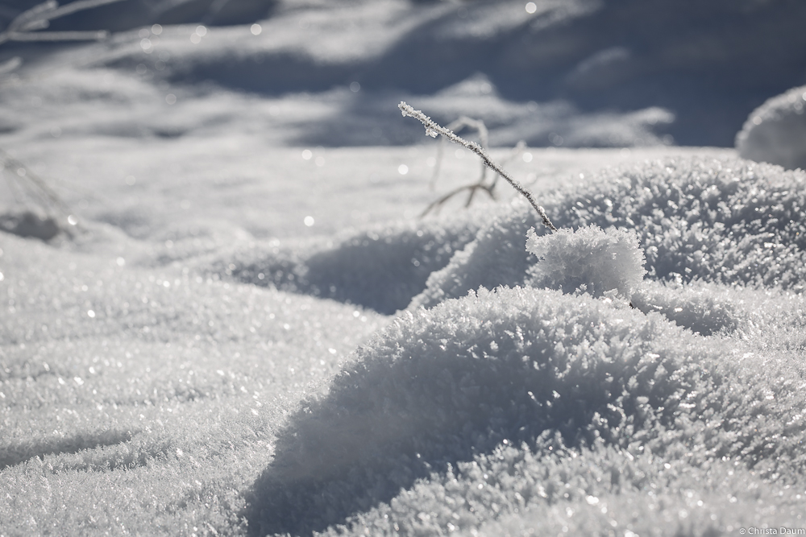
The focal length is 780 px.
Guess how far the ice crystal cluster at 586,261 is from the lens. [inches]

20.8

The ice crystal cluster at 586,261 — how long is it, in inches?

3.1

